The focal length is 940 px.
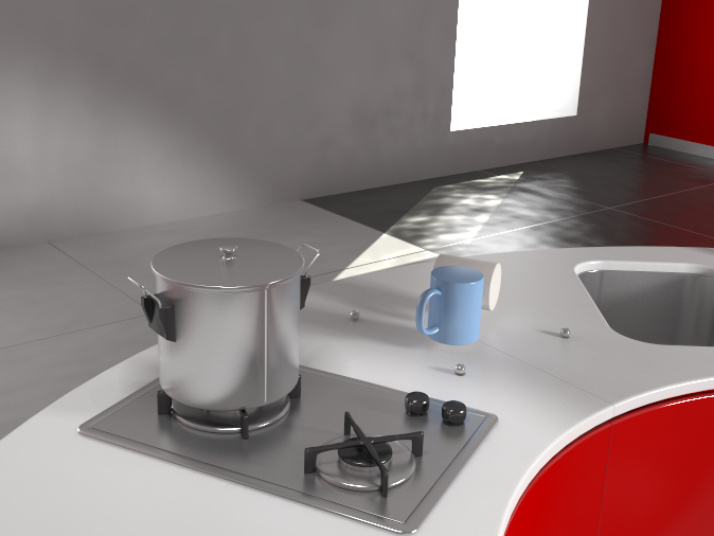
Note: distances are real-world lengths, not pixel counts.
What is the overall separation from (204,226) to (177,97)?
677 millimetres

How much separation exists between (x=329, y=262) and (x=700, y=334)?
2.73m

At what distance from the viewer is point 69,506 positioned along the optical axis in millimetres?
1025

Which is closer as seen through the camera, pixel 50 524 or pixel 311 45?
pixel 50 524

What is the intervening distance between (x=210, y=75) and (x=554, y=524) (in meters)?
4.05

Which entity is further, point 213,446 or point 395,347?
point 395,347

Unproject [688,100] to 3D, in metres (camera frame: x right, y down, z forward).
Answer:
(2.56, -1.30, 7.16)

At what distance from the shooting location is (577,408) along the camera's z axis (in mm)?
1270

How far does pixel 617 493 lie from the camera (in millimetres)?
1352

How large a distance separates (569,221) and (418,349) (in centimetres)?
403

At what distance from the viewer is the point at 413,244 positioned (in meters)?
4.81

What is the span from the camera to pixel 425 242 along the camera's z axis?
4.84m

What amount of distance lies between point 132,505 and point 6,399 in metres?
2.26

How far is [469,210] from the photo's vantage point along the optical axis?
545 centimetres

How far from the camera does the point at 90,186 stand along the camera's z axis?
15.4ft

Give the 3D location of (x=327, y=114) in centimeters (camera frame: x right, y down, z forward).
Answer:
(-17, -89, 548)

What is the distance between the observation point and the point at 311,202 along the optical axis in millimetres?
5481

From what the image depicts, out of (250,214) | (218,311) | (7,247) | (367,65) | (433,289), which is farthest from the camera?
(367,65)

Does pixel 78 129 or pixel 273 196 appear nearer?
pixel 78 129

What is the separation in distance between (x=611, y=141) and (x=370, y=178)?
8.01ft

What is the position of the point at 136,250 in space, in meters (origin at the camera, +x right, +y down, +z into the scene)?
(-1.06, -0.09, 4.57)

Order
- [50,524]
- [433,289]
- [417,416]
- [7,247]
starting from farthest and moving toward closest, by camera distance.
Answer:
[7,247] → [433,289] → [417,416] → [50,524]

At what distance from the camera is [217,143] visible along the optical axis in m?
5.07
